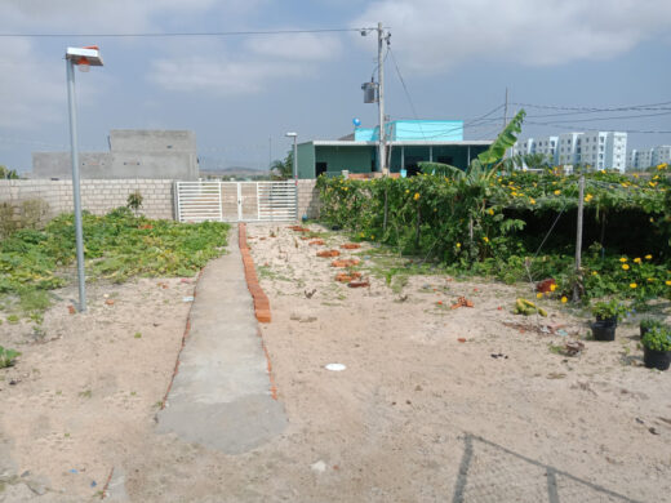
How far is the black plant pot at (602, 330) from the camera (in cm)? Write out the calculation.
Opposite edges: (591, 330), (615, 330)
Actual size ≈ 25.9 cm
Size in the image = 615 − 591 = 24 px
Focal length ≈ 520 px
Depth = focal length × actual size ÷ size in the image = 520 × 25.9 ÷ 24 = 561.2 cm
